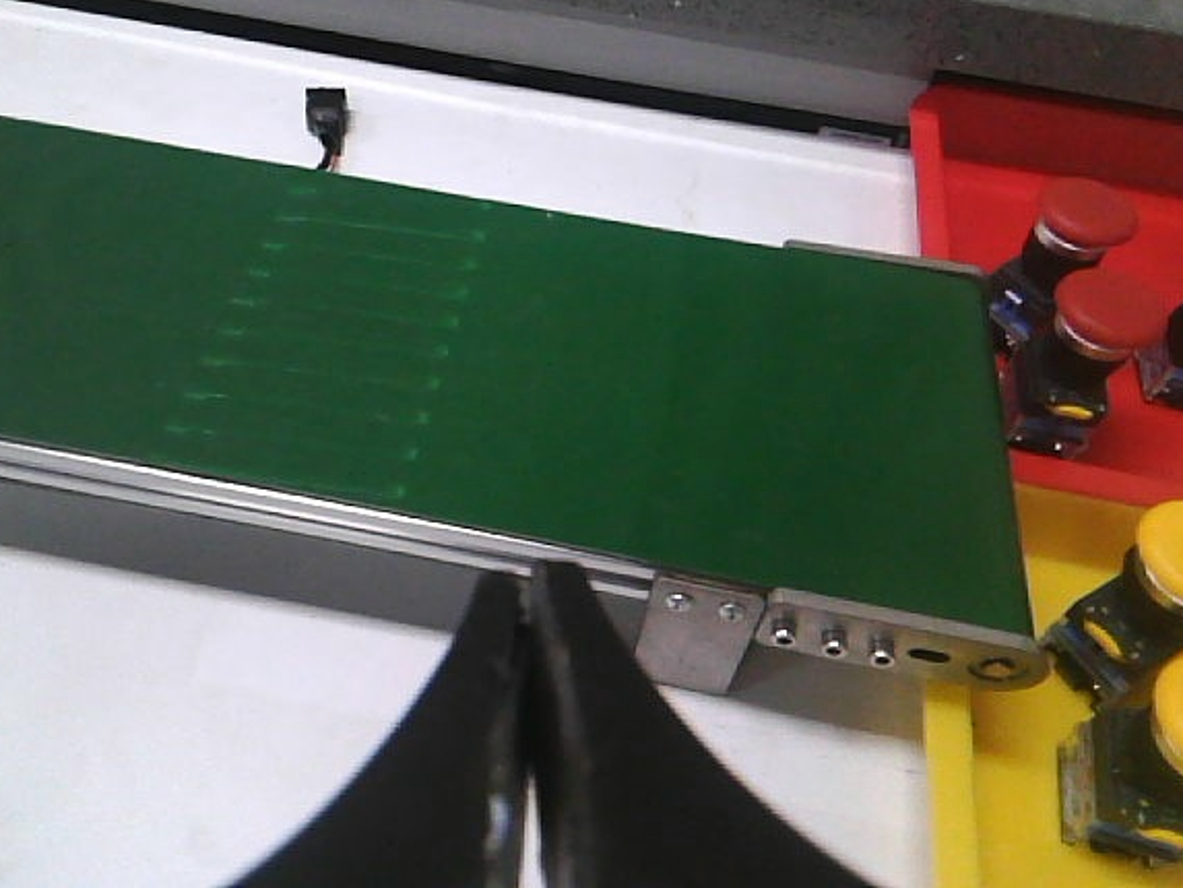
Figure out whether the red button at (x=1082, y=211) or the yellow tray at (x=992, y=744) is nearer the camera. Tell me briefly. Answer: The yellow tray is nearer the lens.
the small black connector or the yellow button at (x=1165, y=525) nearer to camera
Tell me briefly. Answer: The yellow button is in front.
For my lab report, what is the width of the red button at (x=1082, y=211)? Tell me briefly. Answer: Best guess: 3.5 cm.
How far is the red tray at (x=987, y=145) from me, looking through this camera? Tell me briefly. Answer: About 53.0 cm from the camera.
